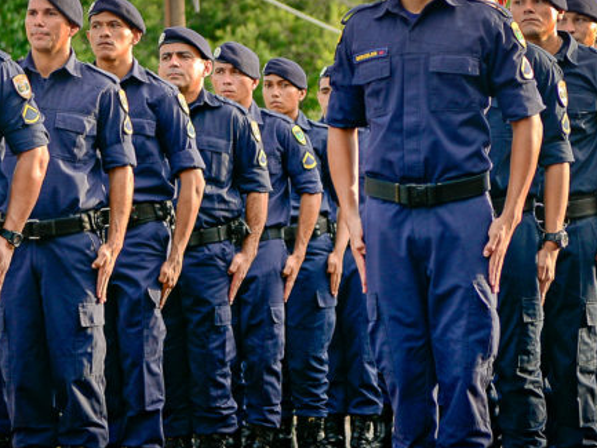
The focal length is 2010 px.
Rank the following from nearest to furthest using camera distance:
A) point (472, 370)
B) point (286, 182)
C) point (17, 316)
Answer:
1. point (472, 370)
2. point (17, 316)
3. point (286, 182)

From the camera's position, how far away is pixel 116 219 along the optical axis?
8.76m

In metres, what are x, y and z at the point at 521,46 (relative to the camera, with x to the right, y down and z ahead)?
(0.81, -0.65, 7.30)

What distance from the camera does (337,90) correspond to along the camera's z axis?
748cm

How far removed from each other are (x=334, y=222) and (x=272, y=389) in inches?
72.7

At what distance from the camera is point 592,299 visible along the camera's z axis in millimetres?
8382

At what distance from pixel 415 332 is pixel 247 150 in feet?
10.9

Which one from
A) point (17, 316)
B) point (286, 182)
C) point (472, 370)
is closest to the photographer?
point (472, 370)

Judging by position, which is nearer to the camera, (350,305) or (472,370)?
(472,370)

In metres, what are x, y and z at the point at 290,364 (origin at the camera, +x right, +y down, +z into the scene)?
(-0.05, 0.80, 11.48)

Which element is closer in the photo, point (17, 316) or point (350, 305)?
point (17, 316)

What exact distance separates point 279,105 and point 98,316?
396cm

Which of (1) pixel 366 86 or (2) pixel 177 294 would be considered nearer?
(1) pixel 366 86

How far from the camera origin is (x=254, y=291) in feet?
35.2

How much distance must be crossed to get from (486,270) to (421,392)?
0.50 m

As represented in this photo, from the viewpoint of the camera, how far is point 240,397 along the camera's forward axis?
35.5 ft

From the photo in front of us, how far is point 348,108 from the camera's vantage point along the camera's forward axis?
750 centimetres

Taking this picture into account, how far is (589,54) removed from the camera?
8813mm

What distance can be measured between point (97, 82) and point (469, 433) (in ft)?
8.66

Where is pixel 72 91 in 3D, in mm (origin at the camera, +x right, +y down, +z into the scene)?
(-978, -573, 8746)

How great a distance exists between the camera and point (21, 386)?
8.60 m

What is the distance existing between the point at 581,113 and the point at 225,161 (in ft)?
7.59

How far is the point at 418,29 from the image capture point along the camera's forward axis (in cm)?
725
